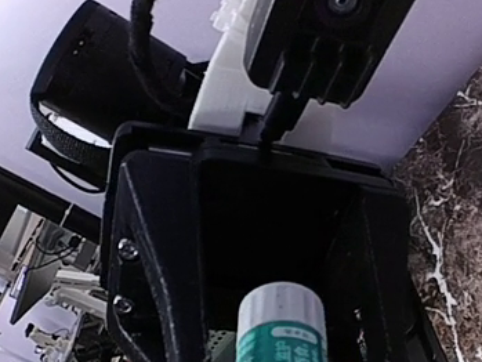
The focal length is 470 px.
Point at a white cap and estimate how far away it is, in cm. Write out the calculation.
Location: (275, 303)
Opposite edges: (239, 311), (323, 310)
Size in pixels = √((323 − 239)² + (311 − 310)²) = 84 px
Physical size ≈ 2.1 cm
Depth = focal length × physical size / size in pixels = 470 × 2.1 / 84 = 11.8 cm
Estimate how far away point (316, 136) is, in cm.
15.8
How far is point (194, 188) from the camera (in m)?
0.13
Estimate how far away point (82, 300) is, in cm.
126.2
